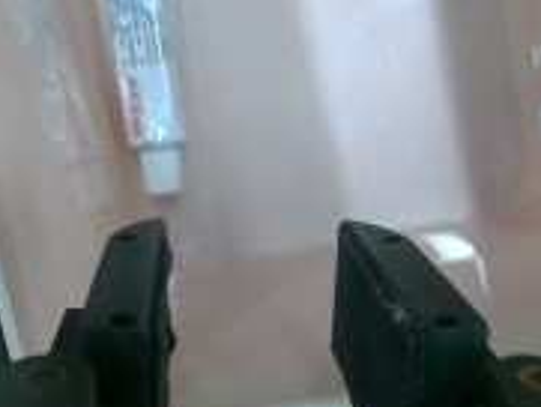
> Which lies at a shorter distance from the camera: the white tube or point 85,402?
It's point 85,402.
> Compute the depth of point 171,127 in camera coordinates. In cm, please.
Its depth is about 23.8 cm.
